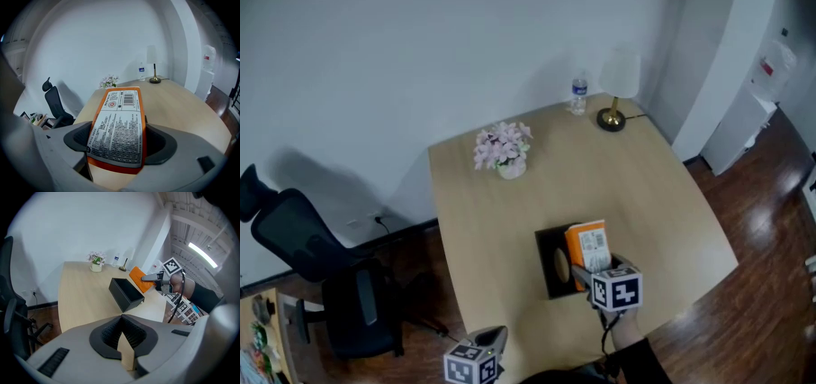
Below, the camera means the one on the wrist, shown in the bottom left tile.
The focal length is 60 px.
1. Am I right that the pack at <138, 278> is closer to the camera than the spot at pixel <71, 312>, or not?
No.
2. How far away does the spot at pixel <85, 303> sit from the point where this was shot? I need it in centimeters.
23.8
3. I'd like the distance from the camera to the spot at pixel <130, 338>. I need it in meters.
0.076
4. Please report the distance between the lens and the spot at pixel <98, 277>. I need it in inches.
18.2
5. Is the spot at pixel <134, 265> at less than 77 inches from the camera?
Yes.
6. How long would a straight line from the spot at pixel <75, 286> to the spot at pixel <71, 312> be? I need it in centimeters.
16.7
